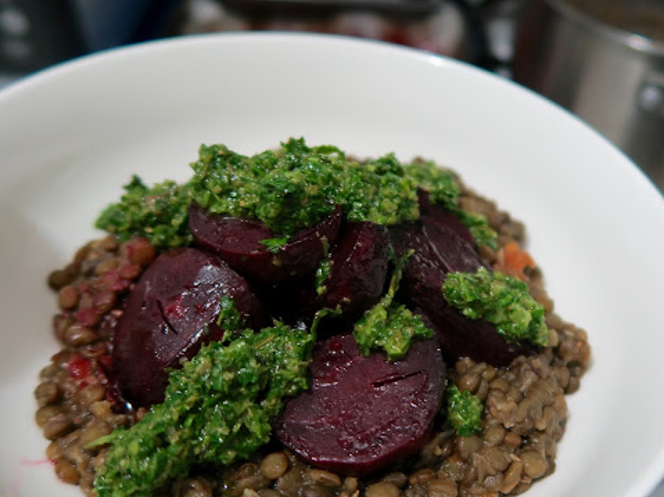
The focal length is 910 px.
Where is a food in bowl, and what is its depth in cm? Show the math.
Location: (305, 363)
Opposite edges: (39, 384), (588, 346)
Size in the image = √((588 - 39)² + (384 - 346)²) = 550 px
Real size ≈ 17.2 cm
Depth = focal length × real size / size in the image = 910 × 17.2 / 550 = 28.5 cm
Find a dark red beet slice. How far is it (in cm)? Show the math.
Location: (363, 407)
Opposite edges: (280, 440), (444, 371)
Size in the image = √((444 - 280)² + (440 - 371)²) = 178 px
Real size ≈ 5.5 cm
Depth = focal length × real size / size in the image = 910 × 5.5 / 178 = 28.1 cm
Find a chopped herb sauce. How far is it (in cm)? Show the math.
Location: (284, 194)
Opposite edges: (101, 213), (456, 186)
Size in the image = √((456 - 101)² + (213 - 186)²) = 356 px
Real size ≈ 11.2 cm
Depth = focal length × real size / size in the image = 910 × 11.2 / 356 = 28.6 cm
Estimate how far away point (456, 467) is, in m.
0.286
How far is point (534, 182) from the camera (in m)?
0.350
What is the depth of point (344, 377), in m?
0.285
